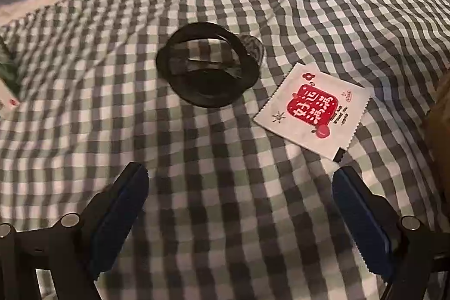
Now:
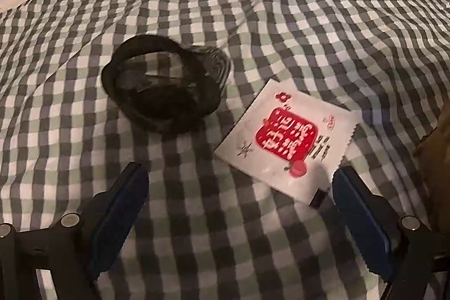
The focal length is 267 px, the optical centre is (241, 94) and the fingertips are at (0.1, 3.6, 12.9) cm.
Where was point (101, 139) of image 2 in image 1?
[152, 112]
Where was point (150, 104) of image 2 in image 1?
[198, 82]
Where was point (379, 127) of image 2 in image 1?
[389, 102]
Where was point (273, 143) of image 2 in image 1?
[302, 112]
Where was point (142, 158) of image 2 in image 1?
[189, 127]
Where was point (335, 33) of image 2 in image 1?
[350, 25]
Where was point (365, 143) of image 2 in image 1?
[377, 113]
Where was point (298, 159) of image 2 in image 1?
[322, 124]
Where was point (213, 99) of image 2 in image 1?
[253, 77]
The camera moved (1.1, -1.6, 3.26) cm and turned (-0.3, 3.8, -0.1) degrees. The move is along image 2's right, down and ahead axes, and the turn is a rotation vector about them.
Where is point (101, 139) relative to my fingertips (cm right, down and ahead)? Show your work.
In image 1: (152, 112)
Lens distortion: too large to triangulate
Estimated depth ≈ 14.9 cm
Right of the camera ≈ -8.8 cm
Down from the camera ≈ 2.8 cm
Offset = (right, down, depth) − fingertips = (-8.8, 2.8, 14.9) − (0.1, 3.6, 12.9) = (-8.9, -0.8, 2.0) cm
Would closing now pinch that exact spot? no
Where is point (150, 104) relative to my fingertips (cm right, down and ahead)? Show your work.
In image 1: (198, 82)
Lens distortion: too large to triangulate
Estimated depth ≈ 15.6 cm
Right of the camera ≈ -5.6 cm
Down from the camera ≈ 0.6 cm
Offset = (right, down, depth) − fingertips = (-5.6, 0.6, 15.6) − (0.1, 3.6, 12.9) = (-5.7, -3.0, 2.7) cm
Would closing now pinch that exact spot? no
